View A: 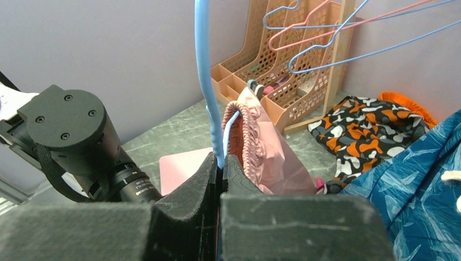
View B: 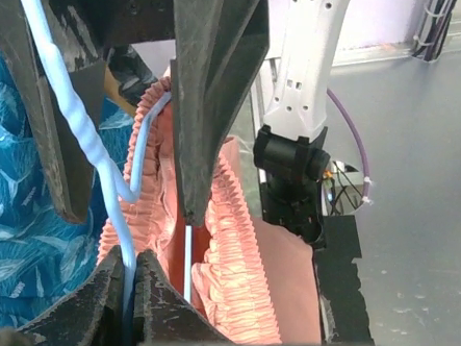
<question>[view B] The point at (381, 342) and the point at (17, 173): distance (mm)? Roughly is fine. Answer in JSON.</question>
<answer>{"value_mm": 459}</answer>
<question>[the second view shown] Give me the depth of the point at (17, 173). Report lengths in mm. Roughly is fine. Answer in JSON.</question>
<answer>{"value_mm": 440}</answer>
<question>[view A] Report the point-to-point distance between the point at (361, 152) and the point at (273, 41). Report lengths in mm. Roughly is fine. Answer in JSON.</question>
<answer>{"value_mm": 506}</answer>
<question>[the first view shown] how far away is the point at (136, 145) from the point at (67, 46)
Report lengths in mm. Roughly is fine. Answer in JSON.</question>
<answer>{"value_mm": 344}</answer>
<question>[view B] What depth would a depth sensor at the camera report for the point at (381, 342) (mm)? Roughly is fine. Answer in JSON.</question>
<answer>{"value_mm": 553}</answer>
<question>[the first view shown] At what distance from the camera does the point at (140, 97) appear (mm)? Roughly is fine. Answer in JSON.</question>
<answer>{"value_mm": 815}</answer>
